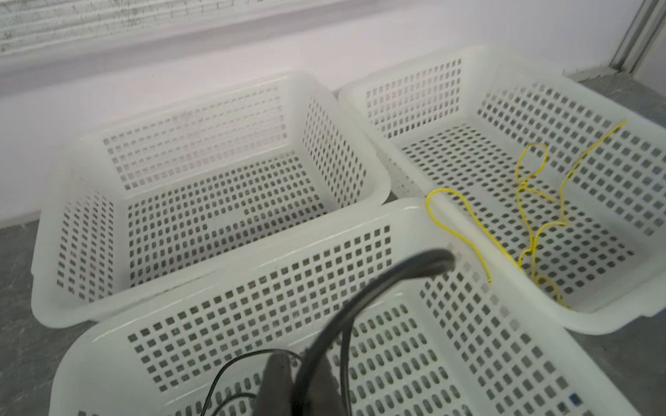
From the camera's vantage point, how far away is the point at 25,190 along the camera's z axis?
481 millimetres

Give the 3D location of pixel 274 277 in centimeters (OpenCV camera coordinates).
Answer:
(-5.4, 5.7, 33.2)

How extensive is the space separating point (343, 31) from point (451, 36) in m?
0.178

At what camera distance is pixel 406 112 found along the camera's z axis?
53.7 centimetres

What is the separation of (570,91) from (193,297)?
1.582ft

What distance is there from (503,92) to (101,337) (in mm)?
557

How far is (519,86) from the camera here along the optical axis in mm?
516

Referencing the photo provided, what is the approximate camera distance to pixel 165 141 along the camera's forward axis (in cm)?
47.9

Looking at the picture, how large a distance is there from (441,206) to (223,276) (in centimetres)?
20.3

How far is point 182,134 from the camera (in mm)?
485

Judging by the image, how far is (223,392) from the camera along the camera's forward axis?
0.349 metres

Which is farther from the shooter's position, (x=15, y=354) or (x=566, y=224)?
(x=566, y=224)

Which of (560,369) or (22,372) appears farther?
(22,372)

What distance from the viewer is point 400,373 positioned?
364 mm

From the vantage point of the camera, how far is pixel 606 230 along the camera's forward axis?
46.3 centimetres

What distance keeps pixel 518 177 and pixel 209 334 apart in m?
0.427

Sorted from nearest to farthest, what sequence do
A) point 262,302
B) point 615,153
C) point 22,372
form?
1. point 262,302
2. point 22,372
3. point 615,153

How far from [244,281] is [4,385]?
286 millimetres

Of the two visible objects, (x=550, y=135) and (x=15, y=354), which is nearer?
(x=15, y=354)

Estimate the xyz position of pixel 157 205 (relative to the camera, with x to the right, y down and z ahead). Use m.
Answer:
(-0.250, -0.003, 0.492)

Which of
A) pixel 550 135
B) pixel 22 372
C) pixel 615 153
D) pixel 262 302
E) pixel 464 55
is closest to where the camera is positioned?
pixel 262 302

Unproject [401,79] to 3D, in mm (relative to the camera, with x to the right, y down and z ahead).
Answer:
(92, -169, 504)

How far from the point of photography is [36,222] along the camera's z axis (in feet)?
1.567
